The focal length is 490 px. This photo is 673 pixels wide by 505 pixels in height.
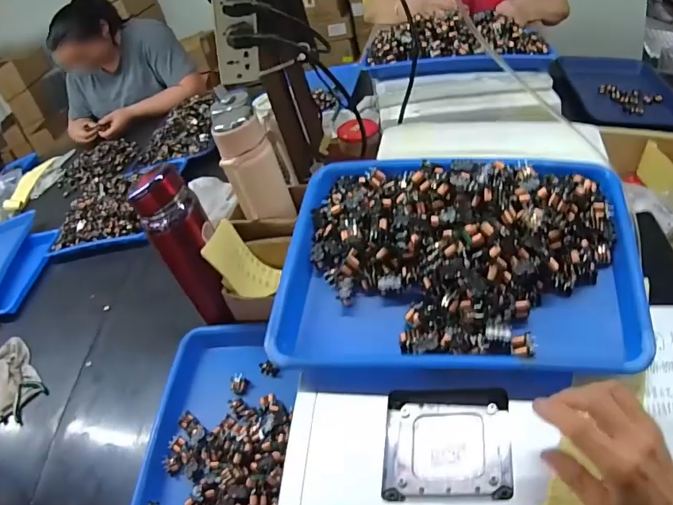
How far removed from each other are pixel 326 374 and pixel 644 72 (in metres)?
1.109

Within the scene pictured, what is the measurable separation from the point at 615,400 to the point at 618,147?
0.555 m

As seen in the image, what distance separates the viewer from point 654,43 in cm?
167.8

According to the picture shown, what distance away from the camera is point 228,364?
620 mm

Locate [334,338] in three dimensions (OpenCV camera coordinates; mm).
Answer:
(-2, 77, 433)

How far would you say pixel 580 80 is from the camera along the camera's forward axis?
973 mm

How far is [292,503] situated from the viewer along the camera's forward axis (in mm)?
329

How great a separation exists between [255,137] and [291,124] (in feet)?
0.331

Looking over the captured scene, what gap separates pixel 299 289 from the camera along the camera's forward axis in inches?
18.39

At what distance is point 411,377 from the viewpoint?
1.252ft

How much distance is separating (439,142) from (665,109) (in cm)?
66.8

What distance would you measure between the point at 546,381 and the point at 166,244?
45.7cm

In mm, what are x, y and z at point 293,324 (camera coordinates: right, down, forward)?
(-40, 66, 449)

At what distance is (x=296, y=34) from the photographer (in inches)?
25.09

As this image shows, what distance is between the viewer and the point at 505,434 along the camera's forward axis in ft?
1.100

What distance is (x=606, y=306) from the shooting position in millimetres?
381

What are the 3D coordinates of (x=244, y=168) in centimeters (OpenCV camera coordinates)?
(-12.1, -11.2, 62.2)

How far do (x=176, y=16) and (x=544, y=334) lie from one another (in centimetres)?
414.3
